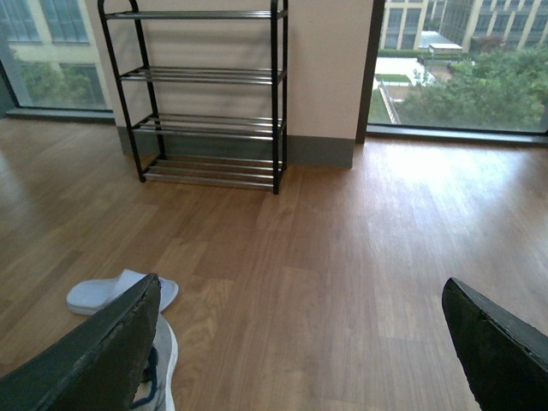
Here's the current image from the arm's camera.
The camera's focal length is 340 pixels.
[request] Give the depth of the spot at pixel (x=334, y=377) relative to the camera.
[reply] ~0.6m
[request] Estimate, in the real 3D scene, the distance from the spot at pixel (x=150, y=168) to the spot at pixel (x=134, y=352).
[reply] ~1.3m
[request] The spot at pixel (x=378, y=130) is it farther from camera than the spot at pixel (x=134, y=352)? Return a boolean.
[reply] True
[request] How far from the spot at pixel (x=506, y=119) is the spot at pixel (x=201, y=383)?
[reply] ~1.7m
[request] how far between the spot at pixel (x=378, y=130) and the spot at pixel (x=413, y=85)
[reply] ~0.3m
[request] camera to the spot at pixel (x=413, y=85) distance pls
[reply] ~1.6m
